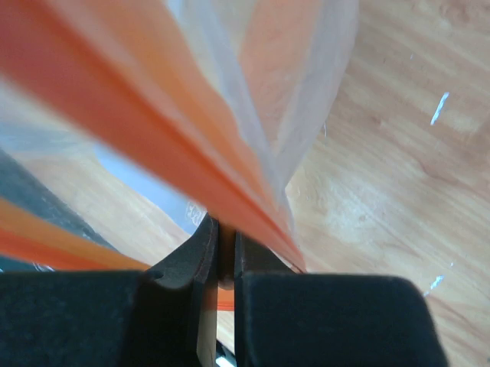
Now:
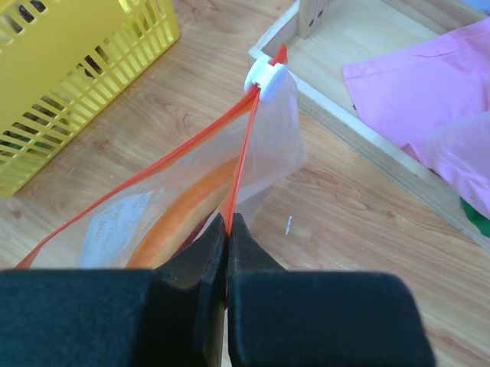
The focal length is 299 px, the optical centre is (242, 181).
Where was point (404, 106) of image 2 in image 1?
out of view
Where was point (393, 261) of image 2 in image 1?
out of view
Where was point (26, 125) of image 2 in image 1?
out of view
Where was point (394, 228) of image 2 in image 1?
out of view
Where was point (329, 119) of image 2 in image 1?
out of view
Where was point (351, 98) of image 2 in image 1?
out of view
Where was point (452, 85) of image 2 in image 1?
out of view
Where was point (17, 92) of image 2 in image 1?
out of view
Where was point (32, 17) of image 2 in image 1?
out of view
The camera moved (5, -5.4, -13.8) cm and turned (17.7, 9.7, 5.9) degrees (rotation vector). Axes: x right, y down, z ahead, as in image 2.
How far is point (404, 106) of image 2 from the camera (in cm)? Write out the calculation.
In image 1: out of view, so can't triangulate
Estimated depth ≈ 41.7 cm
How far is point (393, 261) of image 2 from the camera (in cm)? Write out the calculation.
In image 1: out of view, so can't triangulate
Estimated depth ≈ 38.3 cm
